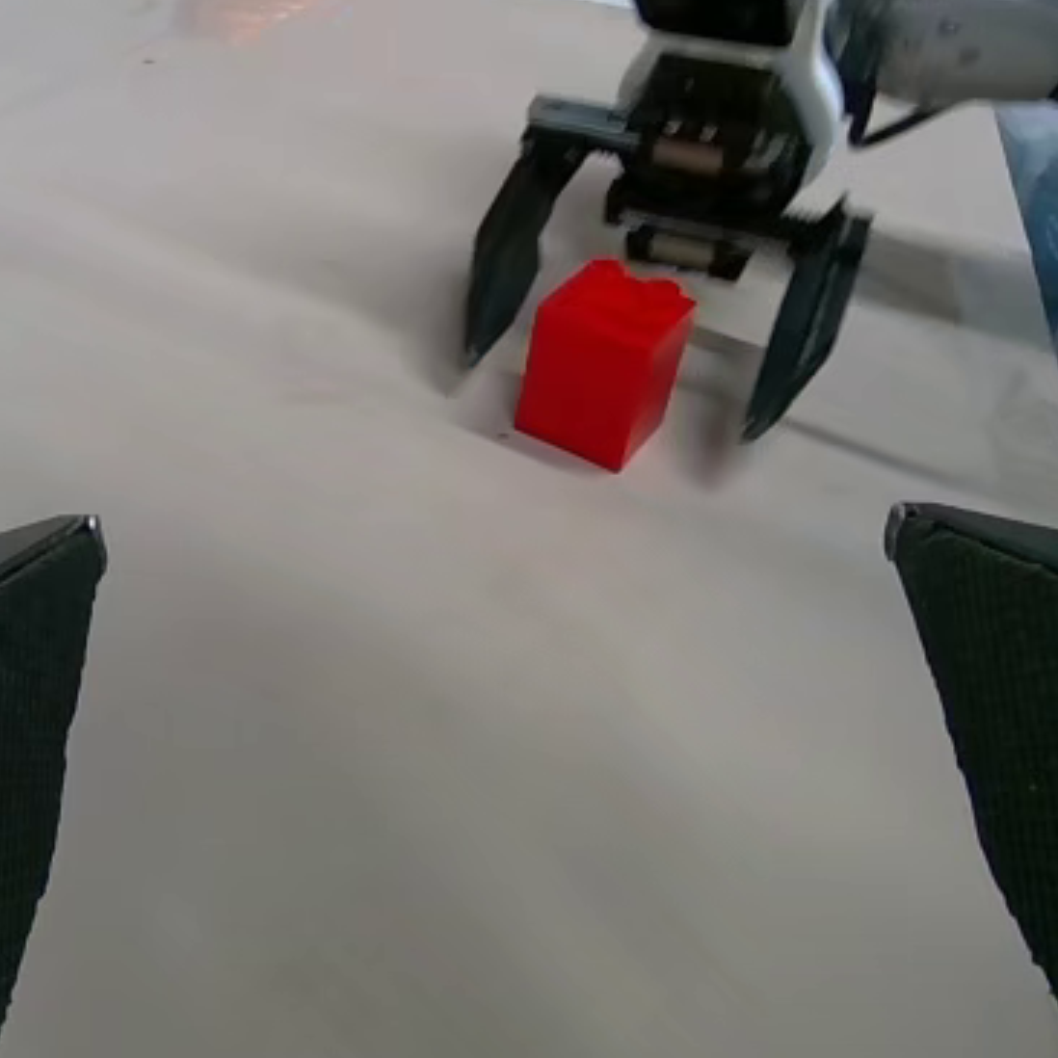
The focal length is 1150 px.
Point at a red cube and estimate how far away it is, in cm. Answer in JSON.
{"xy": [608, 345], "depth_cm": 26.9}
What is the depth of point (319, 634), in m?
0.230
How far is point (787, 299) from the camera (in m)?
0.299
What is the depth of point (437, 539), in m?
0.260
